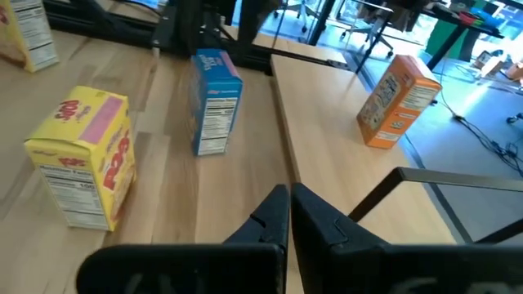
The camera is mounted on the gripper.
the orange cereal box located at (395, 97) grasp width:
7.6 centimeters
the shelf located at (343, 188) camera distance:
33.7 centimeters
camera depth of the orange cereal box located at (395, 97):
36.1 centimeters
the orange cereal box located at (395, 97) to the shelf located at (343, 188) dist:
14.6 centimeters
